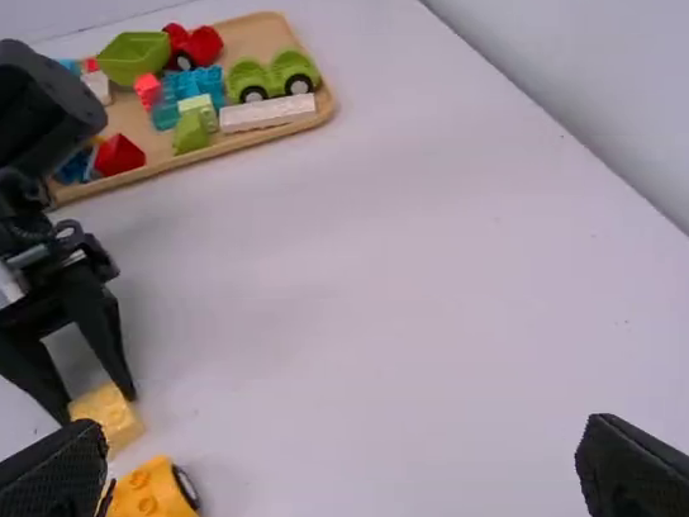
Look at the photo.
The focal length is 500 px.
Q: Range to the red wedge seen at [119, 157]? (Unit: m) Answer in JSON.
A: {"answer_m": 0.453}
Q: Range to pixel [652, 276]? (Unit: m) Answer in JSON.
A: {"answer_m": 0.343}
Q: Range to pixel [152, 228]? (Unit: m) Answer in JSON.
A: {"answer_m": 0.426}
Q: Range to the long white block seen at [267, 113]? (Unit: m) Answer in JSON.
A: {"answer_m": 0.492}
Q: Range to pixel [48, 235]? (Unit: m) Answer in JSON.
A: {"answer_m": 0.305}
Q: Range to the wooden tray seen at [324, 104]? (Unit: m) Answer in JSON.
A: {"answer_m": 0.510}
